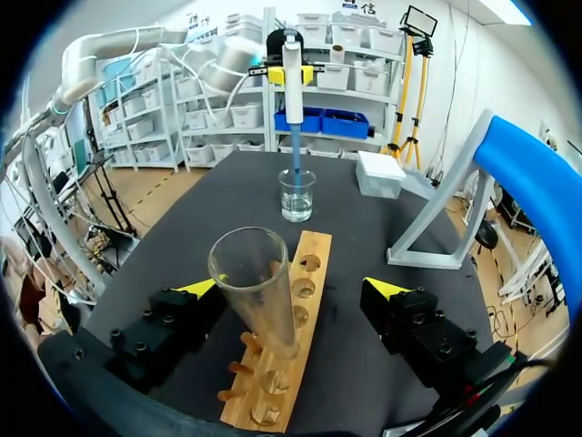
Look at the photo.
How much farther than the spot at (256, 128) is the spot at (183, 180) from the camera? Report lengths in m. 0.32
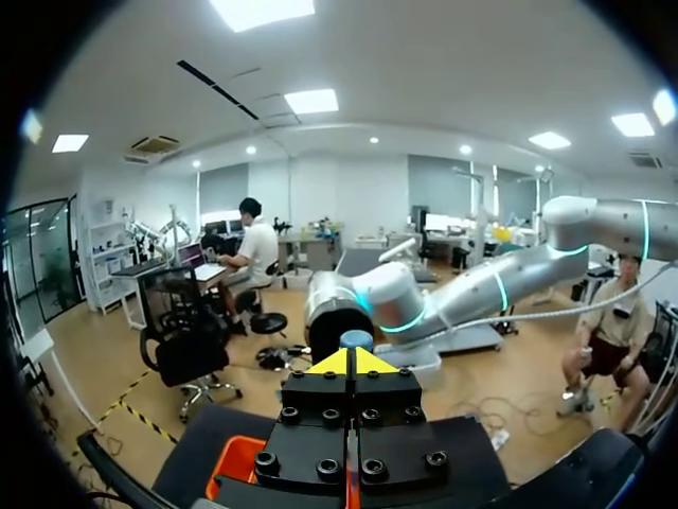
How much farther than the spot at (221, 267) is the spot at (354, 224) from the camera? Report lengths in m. 3.10
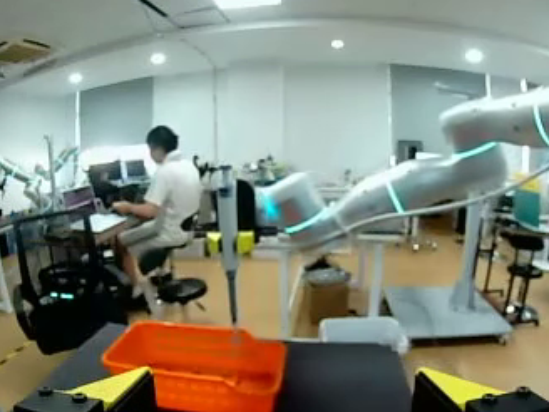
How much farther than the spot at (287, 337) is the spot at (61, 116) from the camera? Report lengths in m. 3.50
